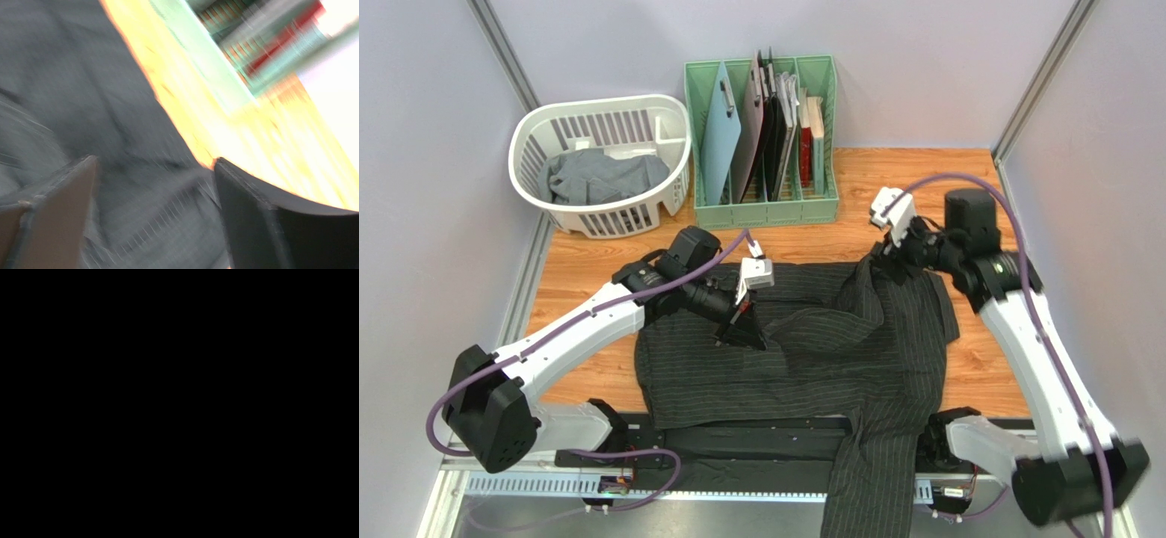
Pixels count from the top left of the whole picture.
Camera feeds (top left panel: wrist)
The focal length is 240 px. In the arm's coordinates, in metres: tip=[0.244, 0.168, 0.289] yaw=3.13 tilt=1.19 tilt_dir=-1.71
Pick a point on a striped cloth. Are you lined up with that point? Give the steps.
Striped cloth: pixel (156, 224)
Going straight down, the gripper lands at: (105, 189)
Error right in the image ~ 0.087 m
Error up in the image ~ -0.058 m
Image right, in the arm's axes = (cos(yaw), sin(yaw)) = (cos(3.13), sin(3.13)) = (-1.000, 0.012)
Image up, in the arm's axes = (-sin(yaw), cos(yaw)) = (-0.012, -1.000)
Move = error right * image right + error up * image up = 0.087 * (-1.000, 0.012) + (-0.058) * (-0.012, -1.000) = (-0.086, 0.059) m
Goal = tip + move = (0.244, 0.168) + (-0.086, 0.059) = (0.158, 0.227) m
Length of the move = sqrt((-0.086)**2 + 0.059**2) = 0.104 m
Lined up (within 0.02 m)? 0.104 >= 0.02, so no
